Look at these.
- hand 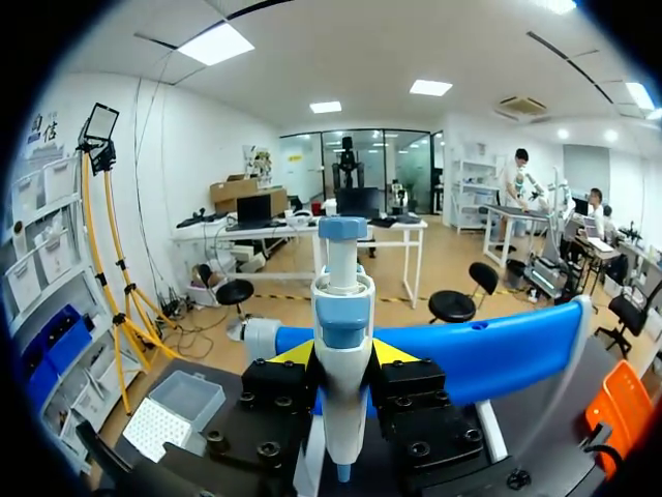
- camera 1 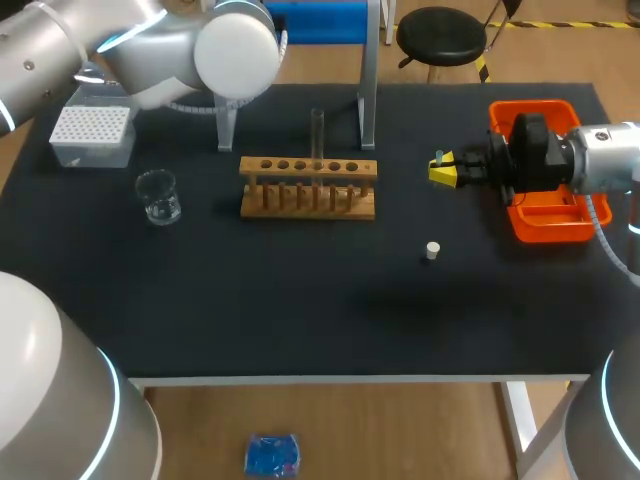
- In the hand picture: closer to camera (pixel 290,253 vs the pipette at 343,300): pipette at 343,300
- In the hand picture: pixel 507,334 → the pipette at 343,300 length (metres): 0.12
